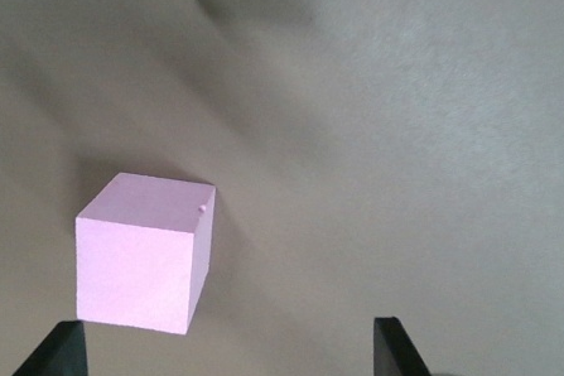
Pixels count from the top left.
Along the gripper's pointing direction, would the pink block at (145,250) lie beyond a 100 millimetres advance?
no
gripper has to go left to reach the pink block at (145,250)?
yes
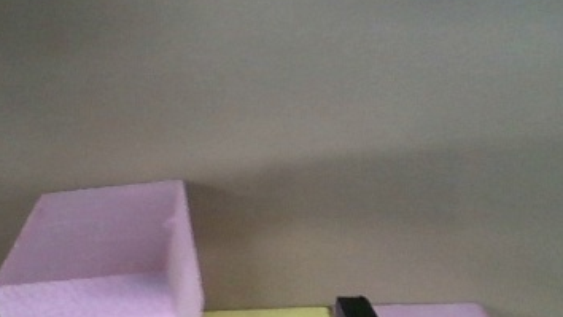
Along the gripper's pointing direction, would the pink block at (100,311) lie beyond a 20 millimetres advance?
yes
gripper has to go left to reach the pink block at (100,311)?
yes
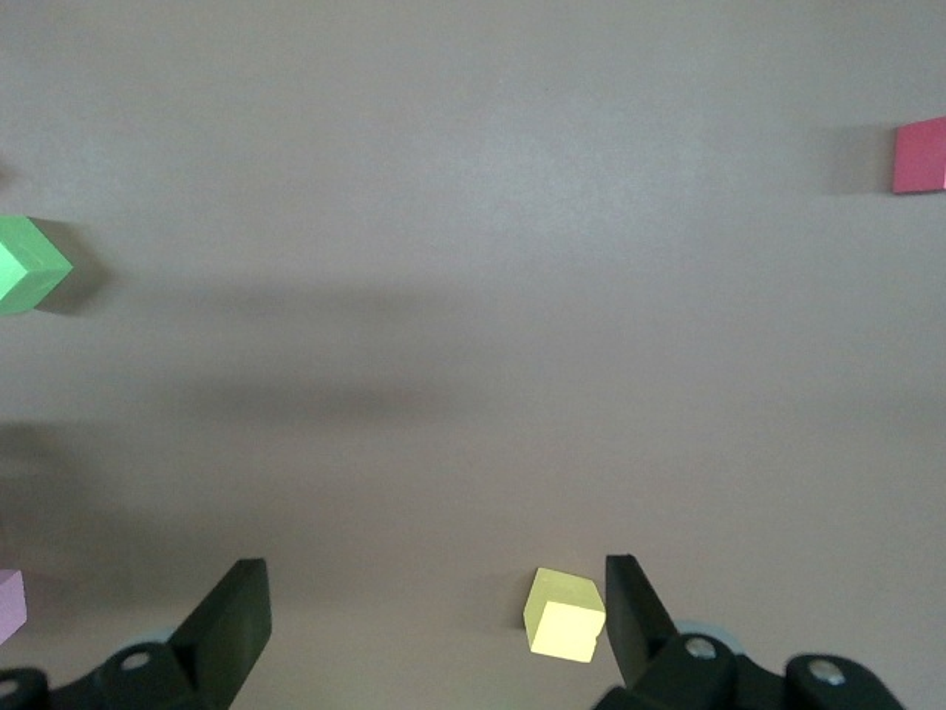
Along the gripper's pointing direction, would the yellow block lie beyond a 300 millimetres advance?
yes
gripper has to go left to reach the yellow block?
no
